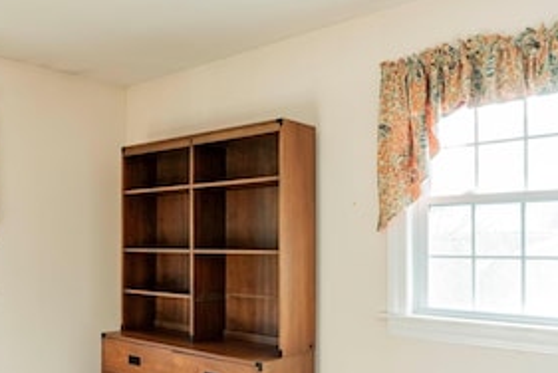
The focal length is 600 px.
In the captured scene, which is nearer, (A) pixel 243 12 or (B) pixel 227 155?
(A) pixel 243 12

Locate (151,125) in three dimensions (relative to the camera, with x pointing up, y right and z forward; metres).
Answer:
(0.45, -0.96, 4.41)

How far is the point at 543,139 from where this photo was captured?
2.96 meters

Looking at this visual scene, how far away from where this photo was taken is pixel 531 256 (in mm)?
2931

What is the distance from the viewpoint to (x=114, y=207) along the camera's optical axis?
4413mm

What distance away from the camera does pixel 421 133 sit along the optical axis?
3.09m

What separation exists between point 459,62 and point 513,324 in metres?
1.22

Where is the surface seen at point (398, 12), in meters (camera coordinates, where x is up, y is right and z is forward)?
(0.87, 0.57, 3.33)

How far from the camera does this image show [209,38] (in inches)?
142

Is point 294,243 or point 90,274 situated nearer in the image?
point 294,243

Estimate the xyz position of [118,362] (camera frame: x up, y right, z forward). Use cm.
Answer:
(-113, -103, 362)

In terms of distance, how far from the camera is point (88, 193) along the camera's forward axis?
4.21m

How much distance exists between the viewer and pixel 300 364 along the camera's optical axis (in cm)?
325

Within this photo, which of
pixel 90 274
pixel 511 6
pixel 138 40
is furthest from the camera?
pixel 90 274

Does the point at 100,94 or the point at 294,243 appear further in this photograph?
the point at 100,94

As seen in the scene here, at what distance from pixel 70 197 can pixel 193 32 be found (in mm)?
1488

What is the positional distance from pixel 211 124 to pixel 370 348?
5.80ft

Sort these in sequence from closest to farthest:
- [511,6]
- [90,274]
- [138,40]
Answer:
[511,6], [138,40], [90,274]

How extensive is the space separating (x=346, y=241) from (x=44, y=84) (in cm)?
229

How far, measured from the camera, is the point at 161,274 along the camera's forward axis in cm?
421

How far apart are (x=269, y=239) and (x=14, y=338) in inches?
70.4

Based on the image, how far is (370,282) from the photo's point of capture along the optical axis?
3.27 metres

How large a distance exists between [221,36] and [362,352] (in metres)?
1.96
